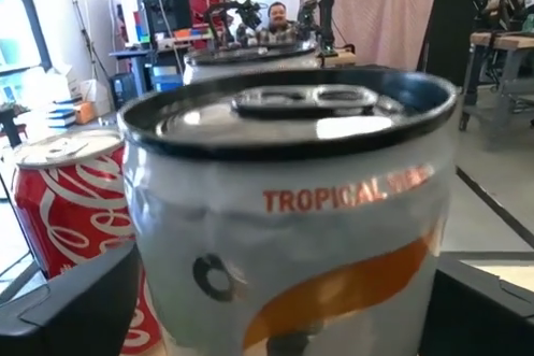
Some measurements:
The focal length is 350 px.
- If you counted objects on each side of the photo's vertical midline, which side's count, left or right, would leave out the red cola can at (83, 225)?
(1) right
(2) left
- 1
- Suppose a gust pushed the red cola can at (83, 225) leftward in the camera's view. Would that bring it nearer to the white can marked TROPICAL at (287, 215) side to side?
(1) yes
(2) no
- 2
